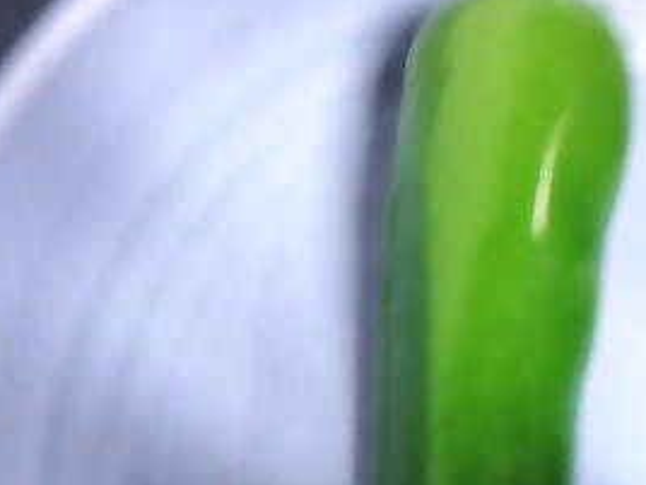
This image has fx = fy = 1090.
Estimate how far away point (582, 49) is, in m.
0.150
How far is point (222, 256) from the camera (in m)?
0.169
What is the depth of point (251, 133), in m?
0.171
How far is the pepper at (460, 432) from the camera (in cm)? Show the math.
Real span ≈ 2.8 cm
Edges: (373, 432), (575, 434)
Apparent span = √((575 - 373)² + (434 - 432)²) = 202 px
Depth = focal length × real span / apparent span = 1090 × 2.8 / 202 = 15.1 cm
